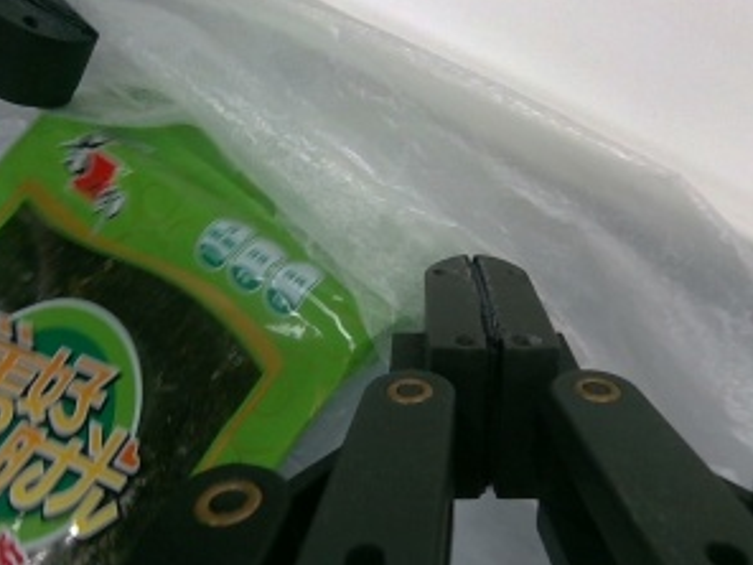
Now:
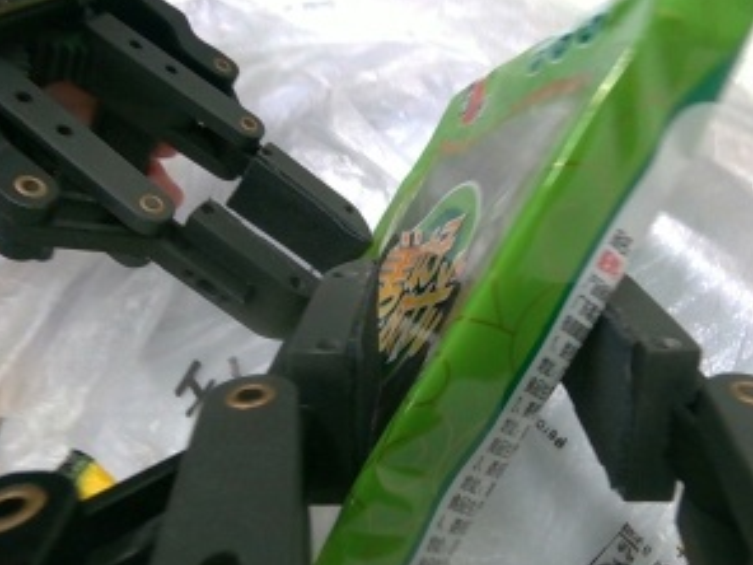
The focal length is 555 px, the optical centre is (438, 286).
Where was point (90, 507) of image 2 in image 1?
on the gripper
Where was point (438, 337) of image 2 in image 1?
moved
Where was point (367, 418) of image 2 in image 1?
moved
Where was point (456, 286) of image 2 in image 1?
moved
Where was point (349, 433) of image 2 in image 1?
moved
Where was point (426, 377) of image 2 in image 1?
moved
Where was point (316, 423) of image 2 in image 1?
moved
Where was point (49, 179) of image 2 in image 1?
out of view
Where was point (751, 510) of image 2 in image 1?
on the gripper
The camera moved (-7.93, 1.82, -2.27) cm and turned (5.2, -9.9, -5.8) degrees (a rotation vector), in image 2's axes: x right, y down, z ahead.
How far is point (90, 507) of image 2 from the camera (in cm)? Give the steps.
Match in image 1: it moves with the camera, so can't triangulate
Depth ~ 6.3 cm
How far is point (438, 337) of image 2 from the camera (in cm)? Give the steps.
Match in image 1: it moved, so can't triangulate
Depth ~ 7.9 cm
